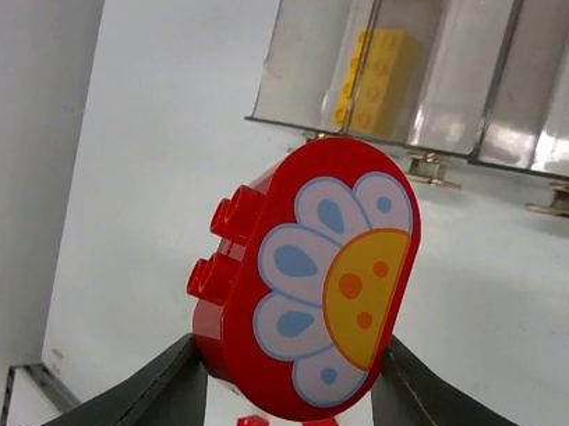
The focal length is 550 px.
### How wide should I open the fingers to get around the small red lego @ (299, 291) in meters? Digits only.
0.044

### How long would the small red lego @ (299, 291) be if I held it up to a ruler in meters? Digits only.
0.061

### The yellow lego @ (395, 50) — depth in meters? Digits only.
0.327

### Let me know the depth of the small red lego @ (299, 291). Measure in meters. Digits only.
0.118

